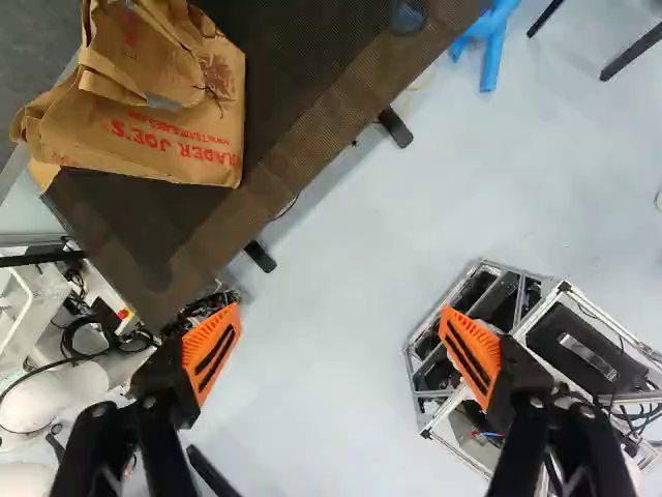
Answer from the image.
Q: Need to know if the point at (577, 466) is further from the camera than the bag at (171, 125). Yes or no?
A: no
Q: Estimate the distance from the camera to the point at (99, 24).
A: about 0.283 metres
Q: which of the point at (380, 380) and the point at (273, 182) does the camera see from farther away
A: the point at (380, 380)
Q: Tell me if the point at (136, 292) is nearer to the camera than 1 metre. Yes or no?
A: yes
